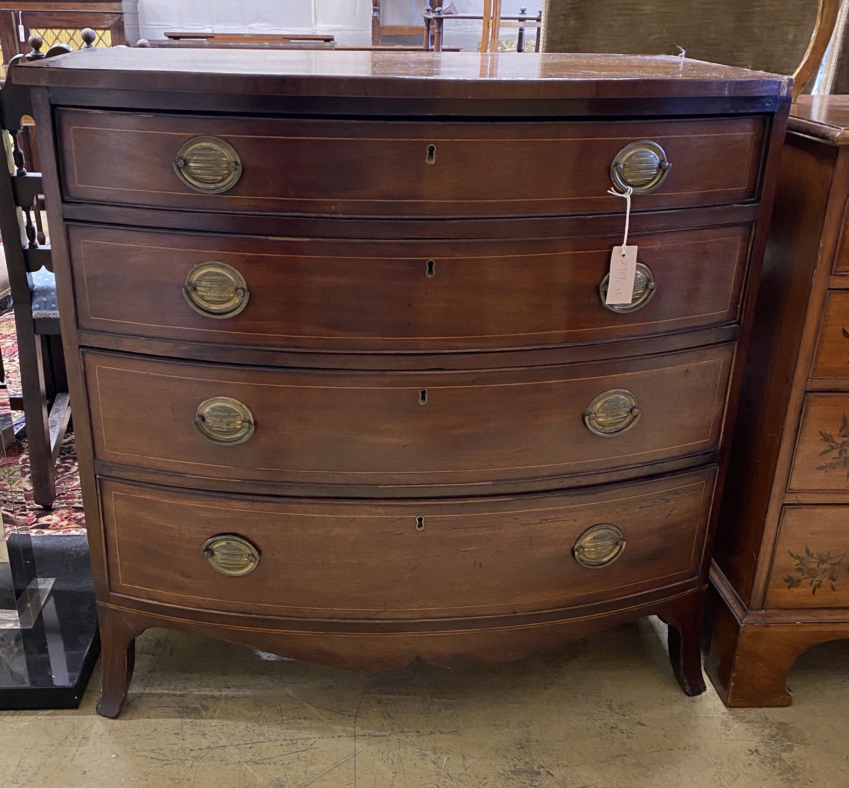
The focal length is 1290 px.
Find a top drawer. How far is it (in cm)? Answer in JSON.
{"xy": [403, 165], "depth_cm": 152.2}
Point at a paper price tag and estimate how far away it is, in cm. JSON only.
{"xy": [621, 276], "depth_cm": 161.2}
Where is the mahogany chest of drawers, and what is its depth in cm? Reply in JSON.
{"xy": [404, 340], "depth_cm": 160.9}
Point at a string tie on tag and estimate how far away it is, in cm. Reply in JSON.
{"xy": [626, 211], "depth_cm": 157.8}
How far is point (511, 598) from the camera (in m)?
1.787
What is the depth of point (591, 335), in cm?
165.0
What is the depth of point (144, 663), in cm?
200.1
